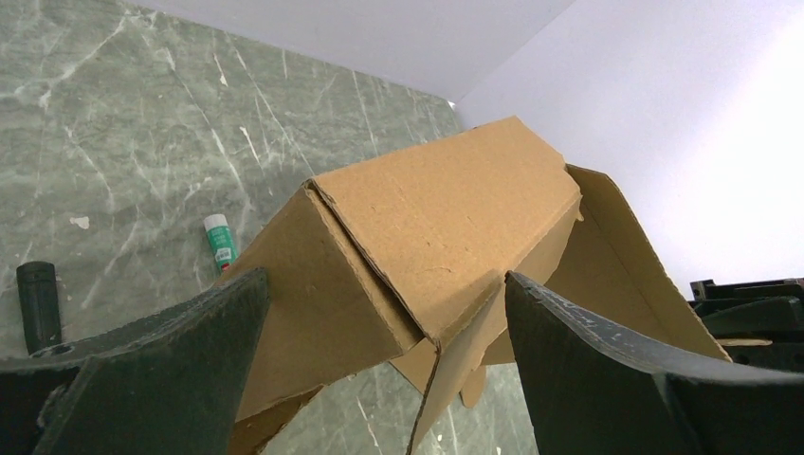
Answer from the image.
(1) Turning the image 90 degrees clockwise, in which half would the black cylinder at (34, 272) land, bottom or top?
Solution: top
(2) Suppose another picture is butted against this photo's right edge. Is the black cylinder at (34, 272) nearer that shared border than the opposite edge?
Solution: no
